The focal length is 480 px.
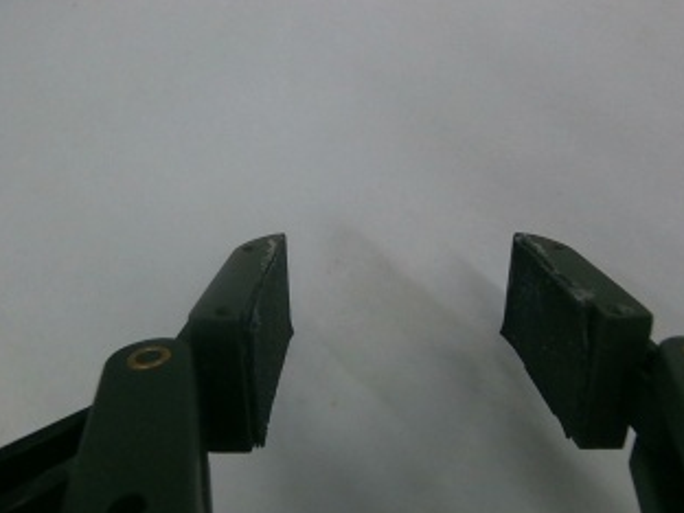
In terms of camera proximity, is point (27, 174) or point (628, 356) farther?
point (27, 174)

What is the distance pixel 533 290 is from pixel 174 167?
0.109 m

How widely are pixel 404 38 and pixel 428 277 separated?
0.081m

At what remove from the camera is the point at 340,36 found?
0.508 feet

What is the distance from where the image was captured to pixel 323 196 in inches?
5.26

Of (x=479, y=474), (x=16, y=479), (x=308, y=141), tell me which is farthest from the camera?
(x=308, y=141)

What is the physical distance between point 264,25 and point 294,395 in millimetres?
121

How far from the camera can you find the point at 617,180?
0.404 ft

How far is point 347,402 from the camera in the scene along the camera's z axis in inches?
4.42

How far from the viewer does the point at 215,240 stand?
0.438 ft

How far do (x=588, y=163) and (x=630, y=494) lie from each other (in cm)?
8.2

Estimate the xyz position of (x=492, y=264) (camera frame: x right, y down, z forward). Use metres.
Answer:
(0.038, 0.002, 0.119)

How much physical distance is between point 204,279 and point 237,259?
0.159 ft

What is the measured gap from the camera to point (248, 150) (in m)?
0.143

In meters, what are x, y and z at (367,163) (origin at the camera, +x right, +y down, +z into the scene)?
(0.007, -0.027, 0.136)

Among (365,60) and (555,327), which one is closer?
(555,327)

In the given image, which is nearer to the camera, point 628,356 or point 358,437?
point 628,356

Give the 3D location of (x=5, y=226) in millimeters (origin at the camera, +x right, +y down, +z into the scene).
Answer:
(-99, -9, 146)

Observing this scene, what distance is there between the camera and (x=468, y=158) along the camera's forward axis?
0.132 meters

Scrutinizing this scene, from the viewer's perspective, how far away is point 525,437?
0.340 ft

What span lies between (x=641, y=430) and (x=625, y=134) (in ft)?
0.311

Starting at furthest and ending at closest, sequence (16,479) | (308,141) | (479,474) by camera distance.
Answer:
1. (308,141)
2. (479,474)
3. (16,479)

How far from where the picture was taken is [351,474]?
106 mm
